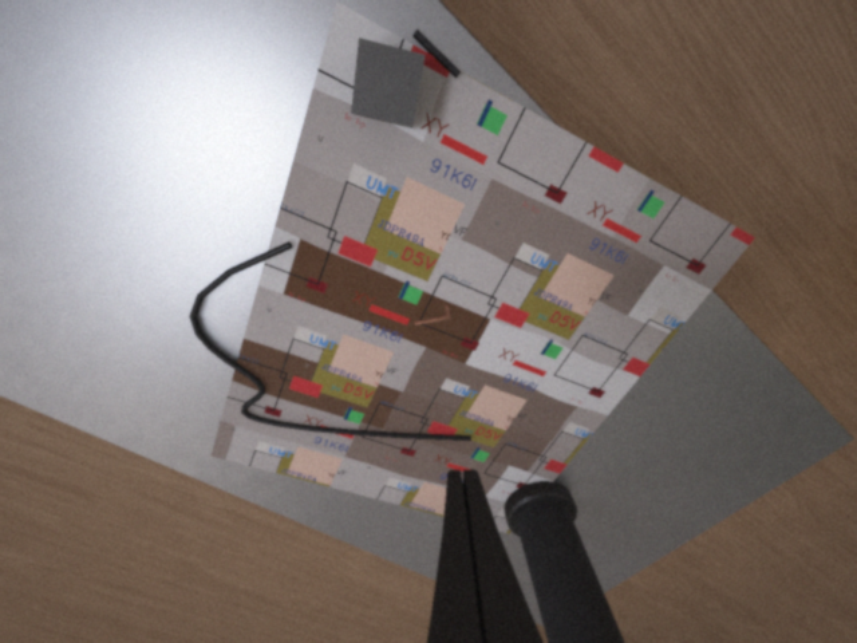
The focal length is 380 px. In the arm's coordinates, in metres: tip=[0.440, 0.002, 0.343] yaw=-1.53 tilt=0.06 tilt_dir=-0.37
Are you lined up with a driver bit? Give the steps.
Driver bit: pixel (435, 52)
Spot straight below the gripper: (425, 248)
Gap right in the picture ≈ 0.010 m
Gap up in the picture ≈ 0.141 m
Picture right, in the arm's axes = (cos(yaw), sin(yaw)) = (cos(-1.53), sin(-1.53)) = (0.041, -0.999)
Picture up, in the arm's axes = (-sin(yaw), cos(yaw)) = (0.999, 0.041)
Move = gap right · picture right + gap up · picture up = 0.010 · (0.041, -0.999) + 0.141 · (0.999, 0.041) = (0.141, -0.004) m
Target = tip + move = (0.440, 0.002) + (0.141, -0.004) = (0.581, -0.002) m
Length of the move = √(0.141² + (-0.004)²) = 0.141 m
Lined up (within 0.02 m)? 0.141 ≥ 0.02, so no
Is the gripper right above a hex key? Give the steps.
Hex key: pixel (435, 319)
Spot straight below the gripper: (425, 248)
Gap right in the picture ≈ 0.008 m
Gap up in the picture ≈ -0.068 m
Picture right, in the arm's axes = (cos(yaw), sin(yaw)) = (cos(-1.53), sin(-1.53)) = (0.041, -0.999)
Picture up, in the arm's axes = (-sin(yaw), cos(yaw)) = (0.999, 0.041)
Move = gap right · picture right + gap up · picture up = 0.008 · (0.041, -0.999) + (-0.068) · (0.999, 0.041) = (-0.068, -0.011) m
Target = tip + move = (0.440, 0.002) + (-0.068, -0.011) = (0.372, -0.009) m
Length of the move = √((-0.068)² + (-0.011)²) = 0.069 m
Lined up (within 0.02 m)? 0.069 ≥ 0.02, so no
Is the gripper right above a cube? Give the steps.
Cube: pixel (386, 83)
Spot straight below the gripper: (425, 248)
Gap right in the picture ≈ -0.024 m
Gap up in the picture ≈ 0.119 m
Picture right, in the arm's axes = (cos(yaw), sin(yaw)) = (cos(-1.53), sin(-1.53)) = (0.041, -0.999)
Picture up, in the arm's axes = (-sin(yaw), cos(yaw)) = (0.999, 0.041)
Move = gap right · picture right + gap up · picture up = -0.024 · (0.041, -0.999) + 0.119 · (0.999, 0.041) = (0.118, 0.029) m
Target = tip + move = (0.440, 0.002) + (0.118, 0.029) = (0.558, 0.031) m
Length of the move = √(0.118² + 0.029²) = 0.122 m
Lined up (within 0.02 m)? 0.122 ≥ 0.02, so no
